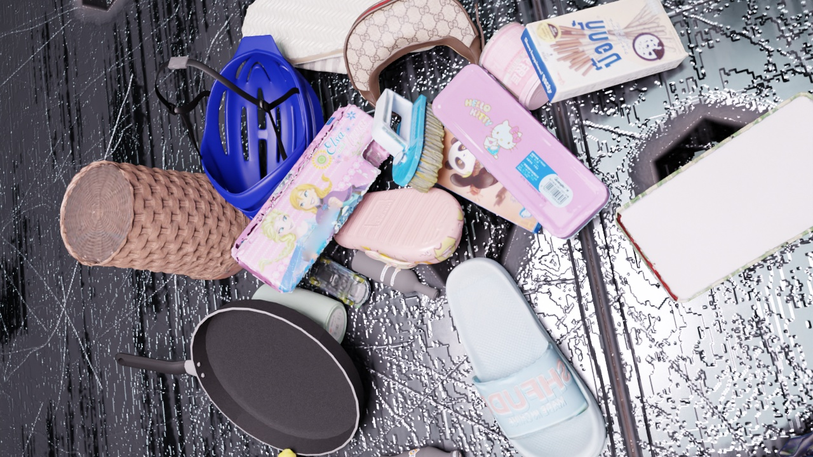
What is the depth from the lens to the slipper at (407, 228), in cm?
68.3
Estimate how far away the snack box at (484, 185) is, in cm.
66.4
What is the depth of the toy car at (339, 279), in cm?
73.7
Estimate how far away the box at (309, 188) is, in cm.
67.4
